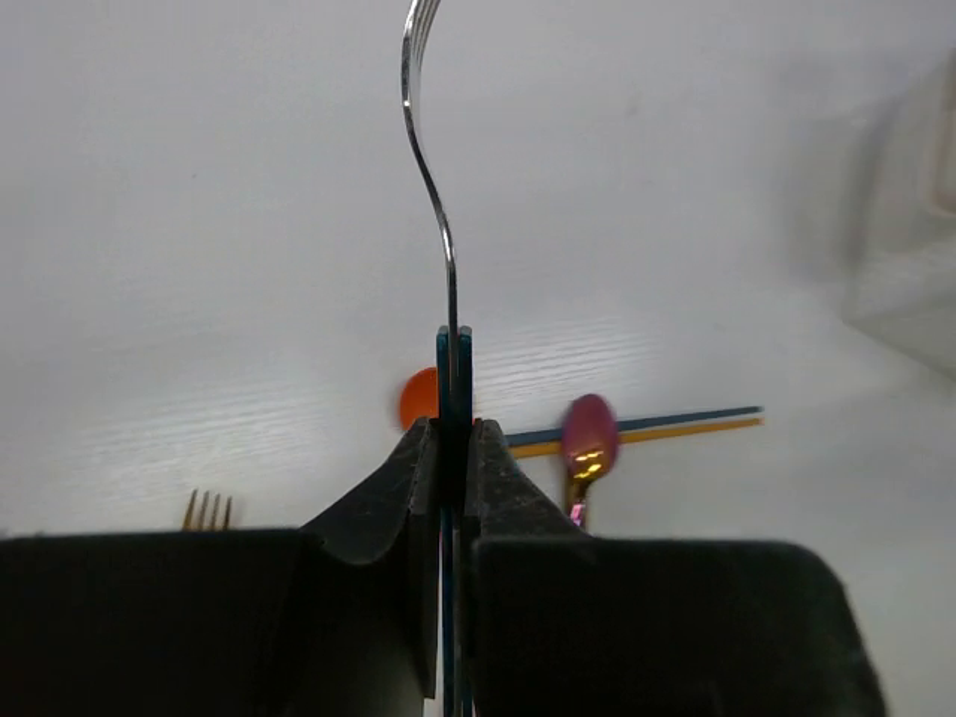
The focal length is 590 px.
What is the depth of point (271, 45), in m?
0.335
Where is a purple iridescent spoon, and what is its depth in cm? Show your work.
Location: (589, 432)
Edges: (565, 461), (614, 461)
Span in the image = 614 - 565 = 49 px
True span ≈ 2.9 cm
Distance = focal length * true span / span in the image = 590 * 2.9 / 49 = 34.9 cm
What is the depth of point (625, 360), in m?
0.359
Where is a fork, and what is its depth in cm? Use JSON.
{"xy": [200, 519], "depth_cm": 28.6}
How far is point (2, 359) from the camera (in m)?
0.277
